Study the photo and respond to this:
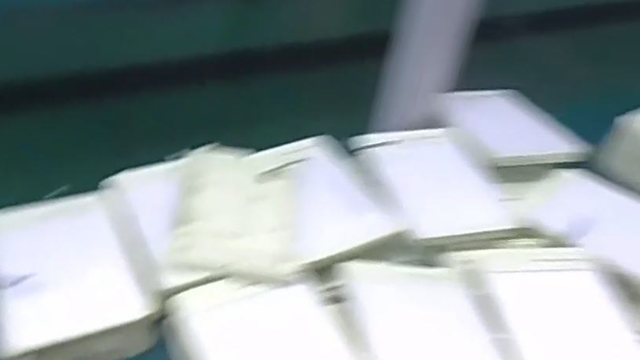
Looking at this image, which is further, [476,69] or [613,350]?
[476,69]

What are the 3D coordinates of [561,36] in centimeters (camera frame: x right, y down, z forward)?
(33.7, -20.2, 93.4)

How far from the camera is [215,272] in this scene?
425 millimetres

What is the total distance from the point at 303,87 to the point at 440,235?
43.4 centimetres

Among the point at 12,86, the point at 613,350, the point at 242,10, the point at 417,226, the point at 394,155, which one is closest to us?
the point at 613,350

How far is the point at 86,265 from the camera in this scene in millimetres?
418

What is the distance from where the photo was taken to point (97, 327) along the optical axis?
15.36 inches

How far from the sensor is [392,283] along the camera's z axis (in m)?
0.461

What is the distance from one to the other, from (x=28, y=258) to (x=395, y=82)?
1.196 ft

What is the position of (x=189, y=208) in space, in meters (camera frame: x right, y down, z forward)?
(-0.100, 0.022, 0.456)

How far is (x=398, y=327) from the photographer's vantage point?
430 mm

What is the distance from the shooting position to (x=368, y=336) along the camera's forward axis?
1.363 feet

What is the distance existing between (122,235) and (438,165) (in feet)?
0.940

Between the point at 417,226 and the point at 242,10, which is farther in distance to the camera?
the point at 242,10

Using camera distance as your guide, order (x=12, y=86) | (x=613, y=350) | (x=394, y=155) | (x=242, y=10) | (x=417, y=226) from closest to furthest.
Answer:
(x=613, y=350)
(x=417, y=226)
(x=394, y=155)
(x=12, y=86)
(x=242, y=10)

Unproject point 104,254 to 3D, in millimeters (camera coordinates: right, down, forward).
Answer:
(-160, 55, 431)

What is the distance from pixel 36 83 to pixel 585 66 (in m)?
0.731

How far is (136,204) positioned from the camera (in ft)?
1.529

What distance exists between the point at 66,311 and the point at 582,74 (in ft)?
2.506

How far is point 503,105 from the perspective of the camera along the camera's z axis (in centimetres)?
66.9

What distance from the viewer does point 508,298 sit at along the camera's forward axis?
47.1 centimetres

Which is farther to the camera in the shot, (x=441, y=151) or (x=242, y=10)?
(x=242, y=10)

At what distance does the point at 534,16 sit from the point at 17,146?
759mm
